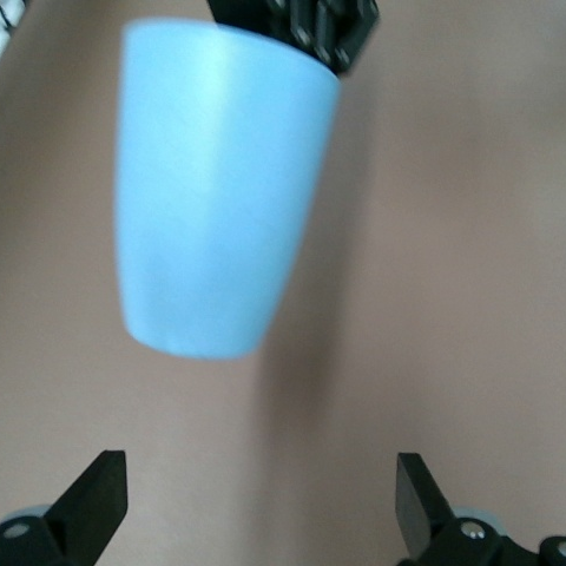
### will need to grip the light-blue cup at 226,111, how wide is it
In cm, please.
8.0 cm.

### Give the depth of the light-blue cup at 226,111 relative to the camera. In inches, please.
6.3 in.

